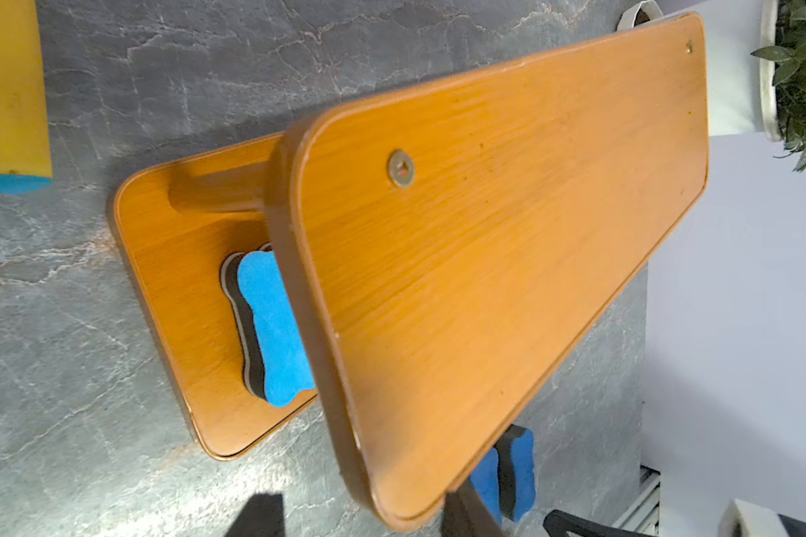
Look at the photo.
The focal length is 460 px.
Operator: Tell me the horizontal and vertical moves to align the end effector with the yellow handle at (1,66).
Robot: Left: 4.6 inches; up: 2.9 inches
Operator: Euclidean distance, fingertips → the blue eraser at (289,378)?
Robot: Approximately 5.0 inches
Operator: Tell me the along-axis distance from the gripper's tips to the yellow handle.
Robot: Approximately 3.9 inches
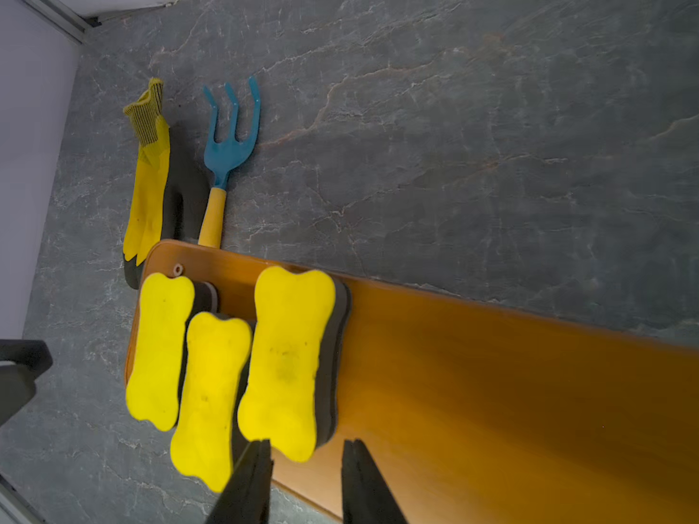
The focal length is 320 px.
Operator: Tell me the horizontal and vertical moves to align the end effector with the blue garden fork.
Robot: Left: 3.6 inches; up: 1.7 inches
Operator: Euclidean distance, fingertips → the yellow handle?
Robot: Approximately 11.6 inches
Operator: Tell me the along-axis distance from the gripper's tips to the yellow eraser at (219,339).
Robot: Approximately 2.2 inches
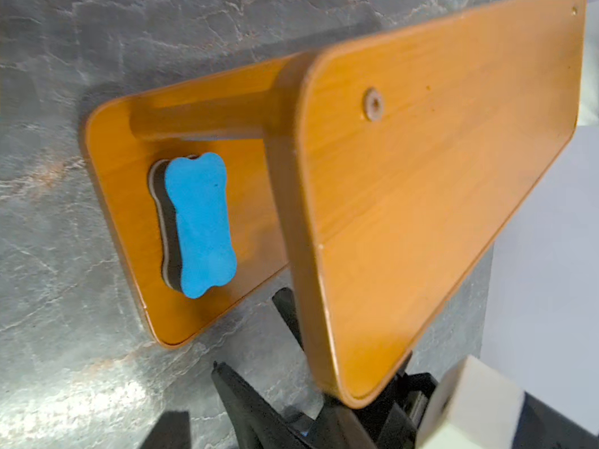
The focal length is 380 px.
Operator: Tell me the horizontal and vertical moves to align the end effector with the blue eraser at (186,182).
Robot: Left: 1.3 inches; up: 0.5 inches
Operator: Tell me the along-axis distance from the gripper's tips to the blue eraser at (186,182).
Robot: Approximately 4.7 inches
